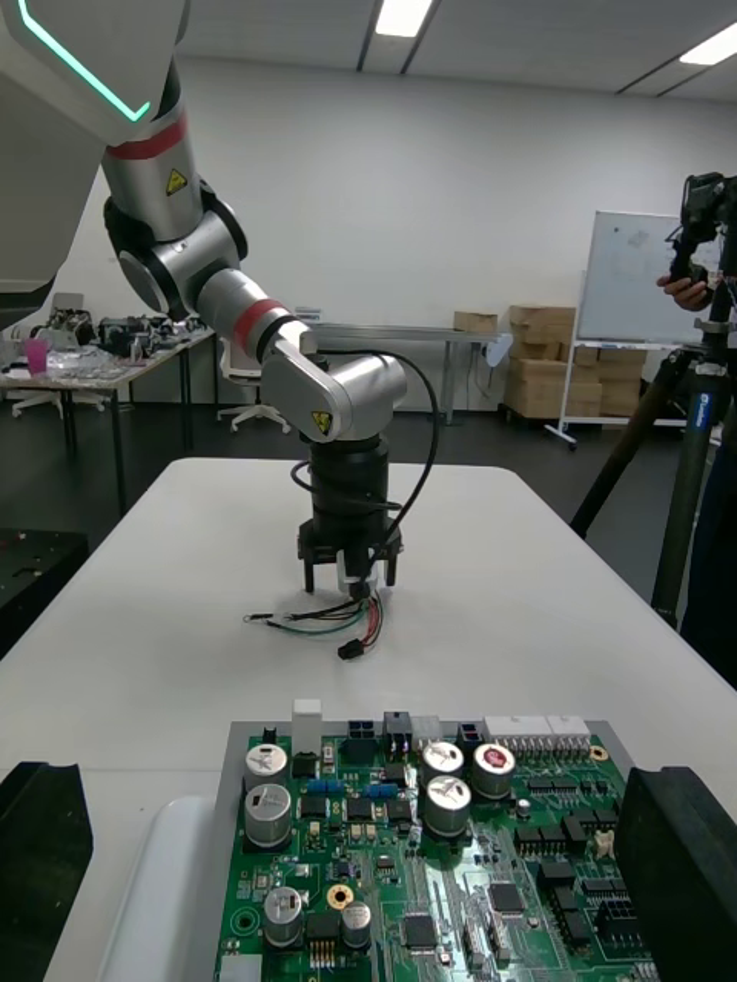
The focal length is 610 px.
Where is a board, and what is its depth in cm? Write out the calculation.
Location: (621, 292)
Endpoints: (637, 341), (643, 216)
Size in pixels = sqrt((643 - 637)^2 + (341 - 216)^2) = 125 px
Real size: about 92.7 cm
Depth = focal length * real size / size in pixels = 610 * 92.7 / 125 = 452.4 cm
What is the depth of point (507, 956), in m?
0.20
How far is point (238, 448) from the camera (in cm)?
415.0
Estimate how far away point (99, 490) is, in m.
3.15
